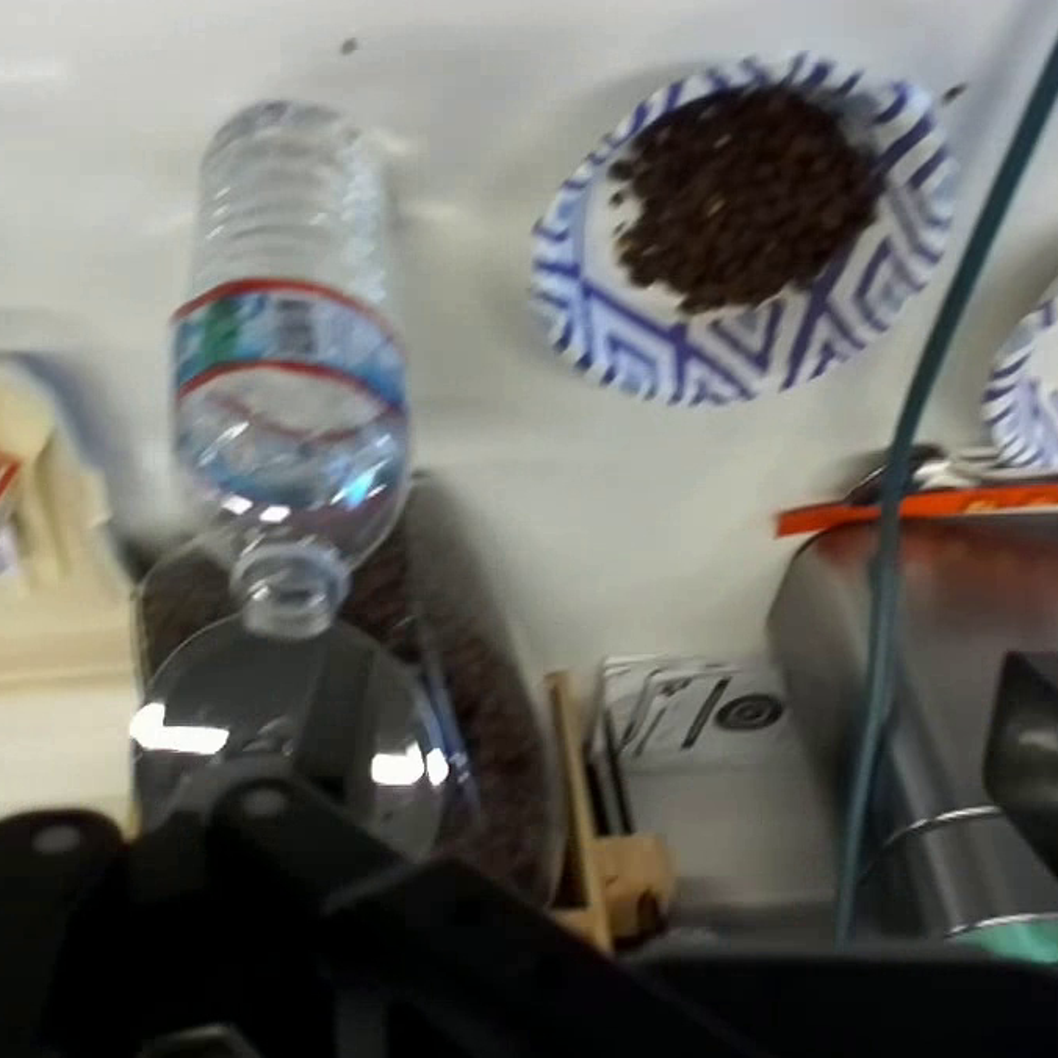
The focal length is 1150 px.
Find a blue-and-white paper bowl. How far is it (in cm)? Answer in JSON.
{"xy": [716, 357], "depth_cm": 45.7}
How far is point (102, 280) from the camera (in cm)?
43.2
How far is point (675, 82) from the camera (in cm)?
34.9
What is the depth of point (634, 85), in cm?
38.8
